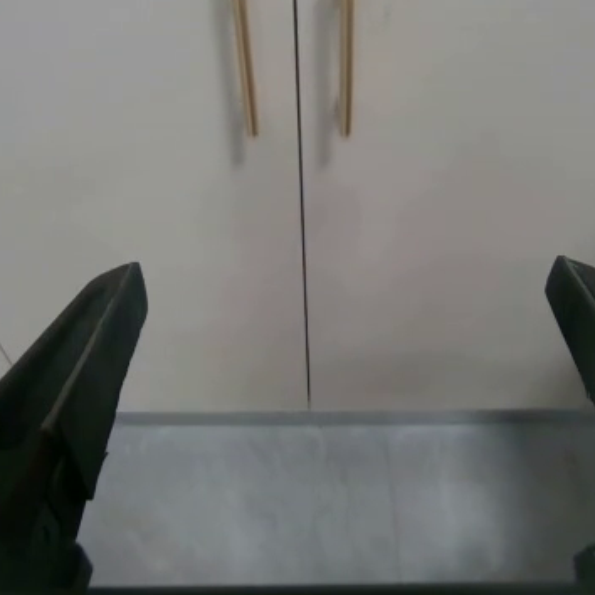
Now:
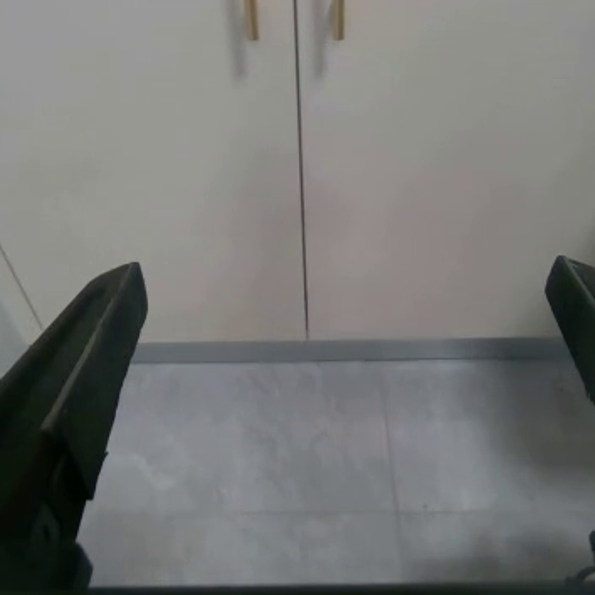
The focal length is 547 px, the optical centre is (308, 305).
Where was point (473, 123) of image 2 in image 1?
[487, 210]
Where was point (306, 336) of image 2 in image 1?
[308, 407]
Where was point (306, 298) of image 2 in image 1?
[308, 371]
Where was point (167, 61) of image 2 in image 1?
[159, 151]
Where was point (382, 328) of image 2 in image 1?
[387, 399]
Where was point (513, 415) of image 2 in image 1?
[523, 487]
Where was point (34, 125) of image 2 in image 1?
[17, 213]
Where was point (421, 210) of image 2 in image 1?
[430, 292]
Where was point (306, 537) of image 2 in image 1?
out of view
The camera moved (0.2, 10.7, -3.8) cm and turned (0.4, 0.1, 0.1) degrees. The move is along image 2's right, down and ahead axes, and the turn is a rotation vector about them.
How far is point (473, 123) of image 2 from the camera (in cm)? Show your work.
Same point in image 1: (487, 210)
Lens distortion: small
With the camera's turn undone = (487, 210) rotated by (-0.4, -0.1, -0.1) degrees = (486, 214)
Parallax in y = 214 - 123 = 91 px
Pixels from centre = 214 - 305 = -91 px
Depth = (focal length * move down - pixels from centre * move ahead) / parallax = (547 * 10.7 - (-91) * (-3.8)) / 91 = (5852.9 - 345.8) / 91 = 5507.1 / 91 = 60.5 cm
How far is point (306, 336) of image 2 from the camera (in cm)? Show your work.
Same point in image 1: (308, 407)
Lens distortion: small
With the camera's turn undone = (308, 407) rotated by (-0.4, -0.1, -0.1) degrees = (307, 411)
Parallax in y = 411 - 336 = 75 px
Pixels from centre = 411 - 305 = 106 px
Depth = (focal length * move down - pixels from centre * move ahead) / parallax = (547 * 10.7 - 106 * (-3.8)) / 75 = (5852.9 - (-402.8)) / 75 = 6255.7 / 75 = 83.4 cm
